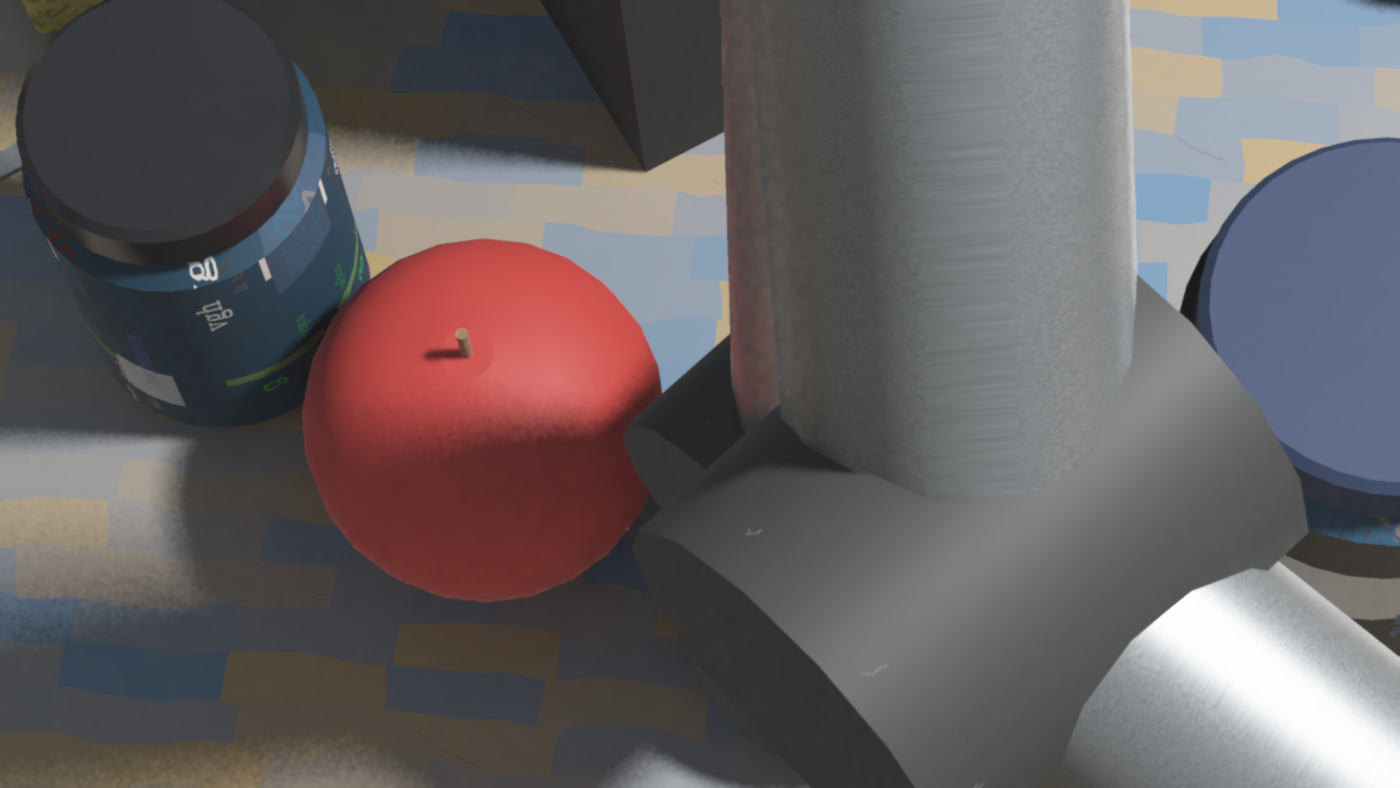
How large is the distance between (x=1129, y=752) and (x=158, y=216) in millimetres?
336

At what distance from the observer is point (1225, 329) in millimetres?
755

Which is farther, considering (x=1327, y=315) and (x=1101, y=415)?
(x=1327, y=315)

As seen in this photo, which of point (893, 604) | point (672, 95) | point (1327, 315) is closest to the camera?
point (893, 604)

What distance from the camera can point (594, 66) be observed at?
889 mm

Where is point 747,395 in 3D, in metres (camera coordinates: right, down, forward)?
(0.009, 0.000, 0.710)

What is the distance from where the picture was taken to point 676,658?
2.787ft

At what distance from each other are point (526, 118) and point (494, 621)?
124 mm

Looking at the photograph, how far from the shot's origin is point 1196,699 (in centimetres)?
50.4

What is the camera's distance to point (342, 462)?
0.810 meters

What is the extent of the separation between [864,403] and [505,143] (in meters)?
0.420

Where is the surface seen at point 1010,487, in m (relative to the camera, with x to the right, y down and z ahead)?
(0.039, 0.012, 0.492)

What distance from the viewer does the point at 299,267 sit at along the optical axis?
32.28 inches

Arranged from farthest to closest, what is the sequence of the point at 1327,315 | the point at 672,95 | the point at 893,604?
the point at 672,95
the point at 1327,315
the point at 893,604

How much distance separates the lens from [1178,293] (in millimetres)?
877

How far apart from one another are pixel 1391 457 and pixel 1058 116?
28.9 centimetres

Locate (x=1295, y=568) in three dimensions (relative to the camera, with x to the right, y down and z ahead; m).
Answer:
(0.120, 0.035, 0.781)

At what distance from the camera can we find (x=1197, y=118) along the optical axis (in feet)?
2.933

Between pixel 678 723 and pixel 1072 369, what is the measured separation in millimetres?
367

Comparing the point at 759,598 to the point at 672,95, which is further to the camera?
the point at 672,95

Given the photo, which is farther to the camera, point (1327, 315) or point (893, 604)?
point (1327, 315)

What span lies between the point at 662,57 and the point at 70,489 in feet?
0.541

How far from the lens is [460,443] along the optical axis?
0.798 metres
